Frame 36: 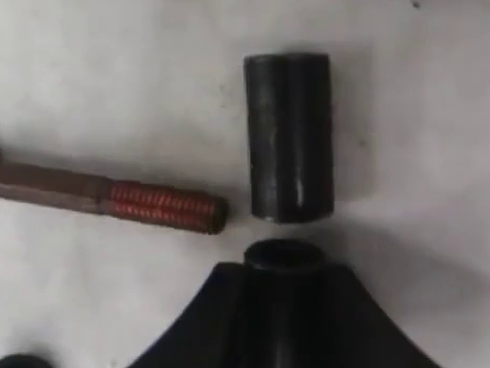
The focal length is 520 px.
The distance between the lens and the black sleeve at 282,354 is 0.11m.
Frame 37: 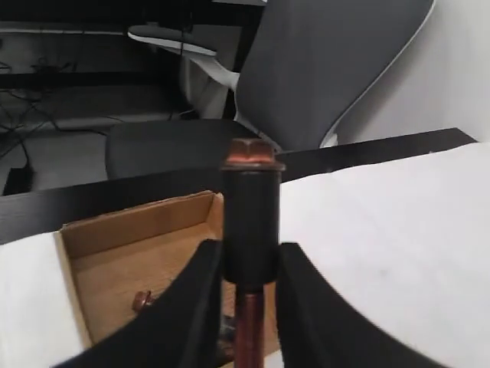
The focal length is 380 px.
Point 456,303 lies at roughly 0.39m from the camera.
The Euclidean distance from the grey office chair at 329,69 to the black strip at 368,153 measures 0.32m.
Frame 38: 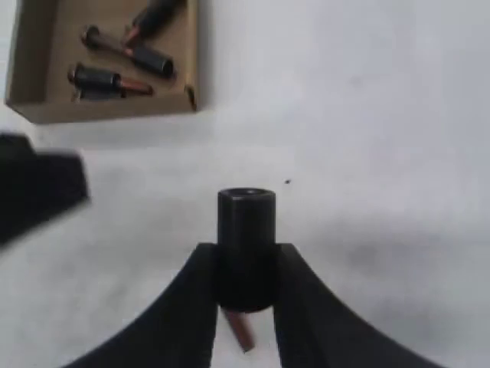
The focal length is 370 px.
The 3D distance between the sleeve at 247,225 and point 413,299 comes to 0.23m.
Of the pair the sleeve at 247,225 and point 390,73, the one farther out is point 390,73.
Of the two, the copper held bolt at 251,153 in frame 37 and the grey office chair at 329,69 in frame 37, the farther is the grey office chair.
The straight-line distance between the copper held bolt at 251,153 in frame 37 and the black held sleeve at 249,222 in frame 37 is 0.02m.
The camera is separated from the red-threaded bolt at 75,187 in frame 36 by 0.13m.
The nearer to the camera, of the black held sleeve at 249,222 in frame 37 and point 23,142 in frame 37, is the black held sleeve at 249,222 in frame 37.
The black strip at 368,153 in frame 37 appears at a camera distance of 0.61m.
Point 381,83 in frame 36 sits 0.11m from the camera.
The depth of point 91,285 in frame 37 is 0.32m.
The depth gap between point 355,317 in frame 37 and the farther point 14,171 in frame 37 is 1.34m.
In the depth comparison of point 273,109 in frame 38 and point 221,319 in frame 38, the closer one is point 221,319 in frame 38.
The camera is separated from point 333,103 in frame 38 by 0.33m.
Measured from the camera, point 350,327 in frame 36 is 0.09m away.
